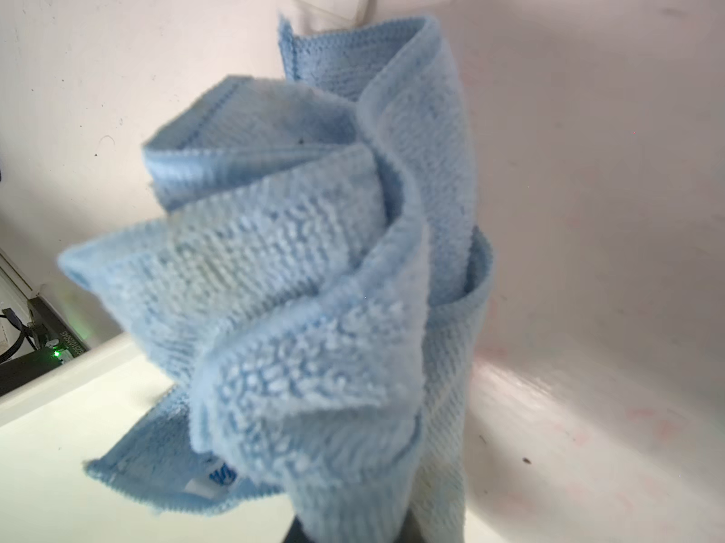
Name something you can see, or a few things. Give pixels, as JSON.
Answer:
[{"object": "cloth", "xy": [289, 282]}]

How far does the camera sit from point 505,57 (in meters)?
0.08

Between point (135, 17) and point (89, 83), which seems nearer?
point (135, 17)

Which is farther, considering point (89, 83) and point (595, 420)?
point (89, 83)

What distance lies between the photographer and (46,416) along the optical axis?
10.2 centimetres

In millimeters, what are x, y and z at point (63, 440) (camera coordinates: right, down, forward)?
(-107, 57, 104)

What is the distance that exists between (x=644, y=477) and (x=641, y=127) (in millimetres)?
92

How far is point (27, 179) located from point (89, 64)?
7.03 inches

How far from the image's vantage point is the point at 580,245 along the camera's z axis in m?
0.09

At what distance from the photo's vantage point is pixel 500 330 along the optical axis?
0.10 m

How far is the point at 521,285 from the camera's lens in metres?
0.09

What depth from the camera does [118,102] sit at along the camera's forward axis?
0.531ft

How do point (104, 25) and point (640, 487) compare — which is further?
point (104, 25)

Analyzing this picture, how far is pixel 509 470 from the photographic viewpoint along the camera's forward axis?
114 millimetres

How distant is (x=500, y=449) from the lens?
0.373 ft

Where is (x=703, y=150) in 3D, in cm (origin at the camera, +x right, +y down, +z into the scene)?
(7.4, -2.4, 6.9)

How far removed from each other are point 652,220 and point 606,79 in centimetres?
3.3

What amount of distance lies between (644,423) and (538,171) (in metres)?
0.07
